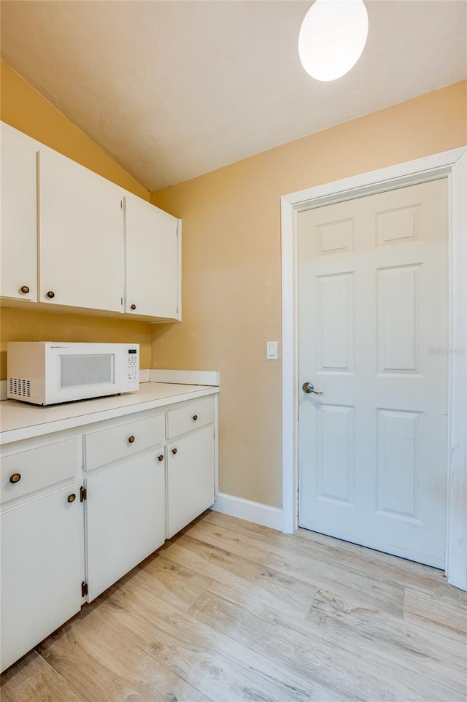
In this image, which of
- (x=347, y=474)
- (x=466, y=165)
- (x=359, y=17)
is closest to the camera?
(x=359, y=17)

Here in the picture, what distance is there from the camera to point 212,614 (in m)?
1.28

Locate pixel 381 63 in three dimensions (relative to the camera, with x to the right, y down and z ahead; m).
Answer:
(0.68, -1.31, 1.35)

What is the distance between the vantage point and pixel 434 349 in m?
1.49

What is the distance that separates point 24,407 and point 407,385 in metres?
1.89

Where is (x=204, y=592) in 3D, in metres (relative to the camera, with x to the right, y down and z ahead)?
(-0.14, 1.13, 1.40)

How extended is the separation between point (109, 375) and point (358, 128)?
188cm

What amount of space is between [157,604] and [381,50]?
265 cm

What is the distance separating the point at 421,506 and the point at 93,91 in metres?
2.81

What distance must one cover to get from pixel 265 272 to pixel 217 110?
93 cm

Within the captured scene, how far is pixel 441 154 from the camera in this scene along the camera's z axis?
1395 millimetres

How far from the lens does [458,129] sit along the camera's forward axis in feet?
4.50

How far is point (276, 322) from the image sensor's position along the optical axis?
5.99ft

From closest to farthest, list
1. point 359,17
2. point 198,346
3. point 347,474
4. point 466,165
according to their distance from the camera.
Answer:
point 359,17
point 466,165
point 347,474
point 198,346

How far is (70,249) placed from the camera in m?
1.49

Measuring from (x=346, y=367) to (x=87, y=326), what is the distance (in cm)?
164

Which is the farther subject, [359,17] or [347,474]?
[347,474]

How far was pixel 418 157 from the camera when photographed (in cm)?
145

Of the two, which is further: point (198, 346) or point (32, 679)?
point (198, 346)

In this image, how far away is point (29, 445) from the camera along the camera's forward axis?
1.05m

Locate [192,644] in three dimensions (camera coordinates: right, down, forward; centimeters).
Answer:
(-16, 114, 115)

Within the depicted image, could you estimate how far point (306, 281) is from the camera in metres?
1.81

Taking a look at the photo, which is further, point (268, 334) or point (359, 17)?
point (268, 334)
